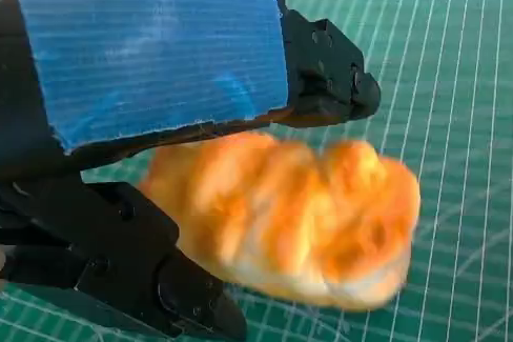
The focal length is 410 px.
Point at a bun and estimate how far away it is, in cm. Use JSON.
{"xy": [286, 221], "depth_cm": 13.5}
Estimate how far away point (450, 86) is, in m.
0.208
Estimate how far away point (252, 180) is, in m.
0.144
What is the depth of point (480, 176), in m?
0.178
